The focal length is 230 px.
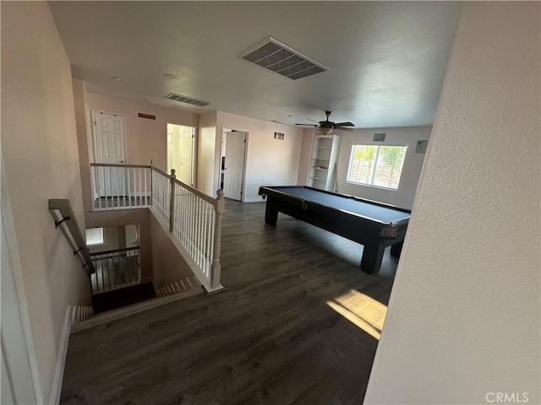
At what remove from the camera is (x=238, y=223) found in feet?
15.5

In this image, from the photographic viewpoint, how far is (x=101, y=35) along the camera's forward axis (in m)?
2.20

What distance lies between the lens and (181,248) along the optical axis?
3154 millimetres

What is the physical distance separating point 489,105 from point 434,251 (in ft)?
1.34

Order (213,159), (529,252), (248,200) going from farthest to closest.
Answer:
(248,200) → (213,159) → (529,252)

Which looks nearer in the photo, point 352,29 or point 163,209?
point 352,29

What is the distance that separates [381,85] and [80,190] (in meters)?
4.49

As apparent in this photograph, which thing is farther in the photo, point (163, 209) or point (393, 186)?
point (393, 186)

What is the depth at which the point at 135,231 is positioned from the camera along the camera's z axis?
19.6 ft

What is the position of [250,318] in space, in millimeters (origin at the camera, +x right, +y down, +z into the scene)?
(-177, 1035, 2016)

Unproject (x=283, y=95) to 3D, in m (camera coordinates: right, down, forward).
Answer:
(0.22, -1.78, 3.76)

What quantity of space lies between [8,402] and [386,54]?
10.4 ft

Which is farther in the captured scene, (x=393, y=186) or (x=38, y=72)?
(x=393, y=186)

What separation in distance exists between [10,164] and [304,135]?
23.9 feet

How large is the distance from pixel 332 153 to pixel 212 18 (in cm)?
552

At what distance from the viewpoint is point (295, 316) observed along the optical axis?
210 cm

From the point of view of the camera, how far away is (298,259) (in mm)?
3250

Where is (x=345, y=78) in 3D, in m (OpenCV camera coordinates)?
(0.92, -1.53, 2.79)

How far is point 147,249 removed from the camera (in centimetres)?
489

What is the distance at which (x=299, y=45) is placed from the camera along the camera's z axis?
2.11m

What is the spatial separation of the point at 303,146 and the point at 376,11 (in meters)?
6.11

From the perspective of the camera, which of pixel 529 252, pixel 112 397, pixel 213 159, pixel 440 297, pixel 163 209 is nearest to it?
pixel 529 252

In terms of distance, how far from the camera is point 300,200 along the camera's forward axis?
12.6 feet
